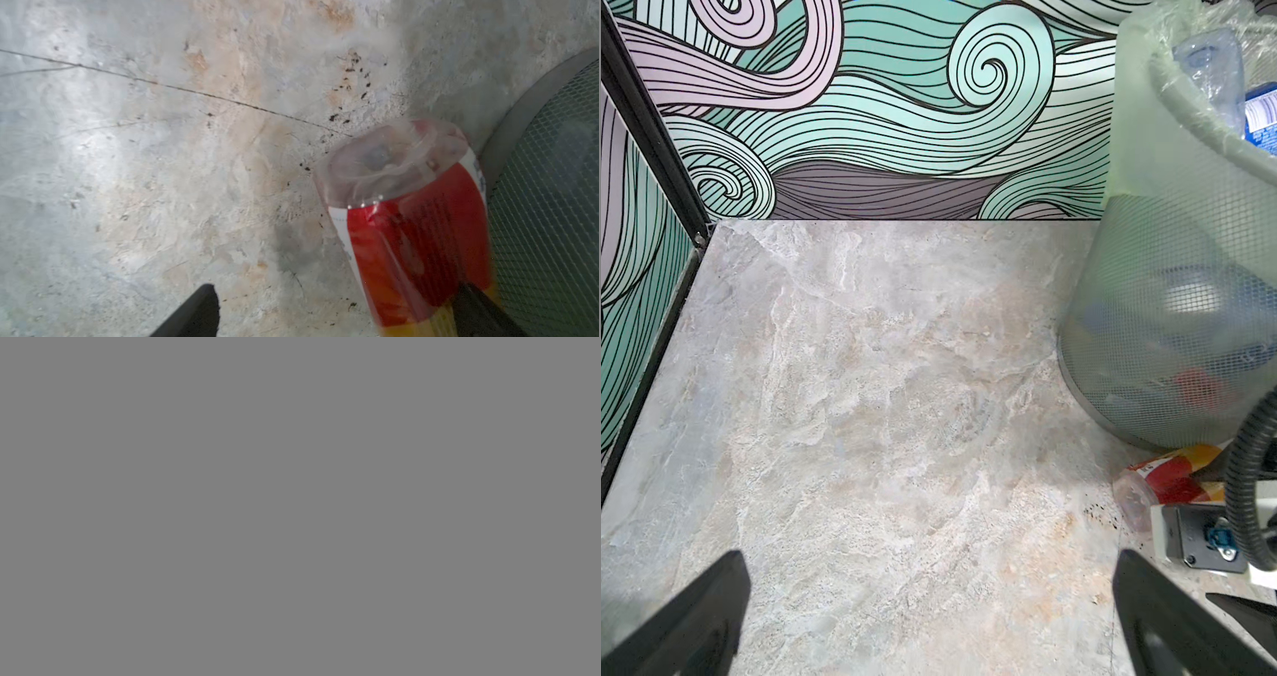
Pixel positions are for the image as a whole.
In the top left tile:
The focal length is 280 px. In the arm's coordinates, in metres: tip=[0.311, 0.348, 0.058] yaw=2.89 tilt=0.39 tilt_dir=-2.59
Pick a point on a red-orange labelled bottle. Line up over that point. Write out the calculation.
Red-orange labelled bottle: at (410, 240)
Where the gripper would land: (304, 229)
Error right in the image ~ 0.022 m
Error up in the image ~ 0.023 m (as if seen from straight overhead; perspective puts the point's pixel below the landing spot)
Image right, in the arm's axes = (cos(yaw), sin(yaw)) = (cos(2.89), sin(2.89)) = (-0.969, 0.249)
Image up, in the arm's axes = (-sin(yaw), cos(yaw)) = (-0.249, -0.969)
Move = error right * image right + error up * image up = 0.022 * (-0.969, 0.249) + 0.023 * (-0.249, -0.969) = (-0.027, -0.017) m
Target = tip + move = (0.311, 0.348) + (-0.027, -0.017) = (0.284, 0.331) m
Length of the move = sqrt((-0.027)**2 + (-0.017)**2) = 0.032 m
Lined up before the move (within 0.02 m)? 0.032 >= 0.02, so no
